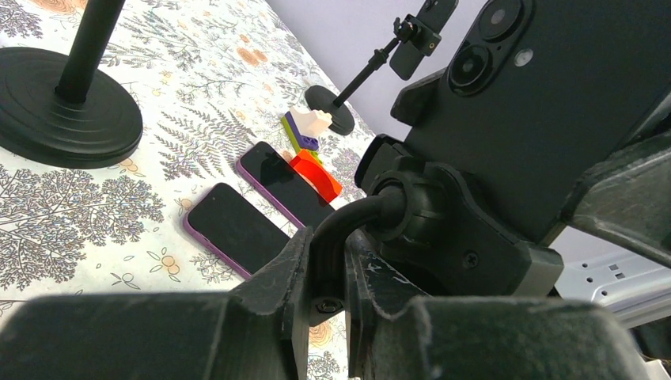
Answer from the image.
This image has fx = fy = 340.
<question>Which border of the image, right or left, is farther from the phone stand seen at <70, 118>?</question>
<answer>right</answer>
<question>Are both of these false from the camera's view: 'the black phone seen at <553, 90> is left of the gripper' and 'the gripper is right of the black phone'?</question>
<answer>yes</answer>
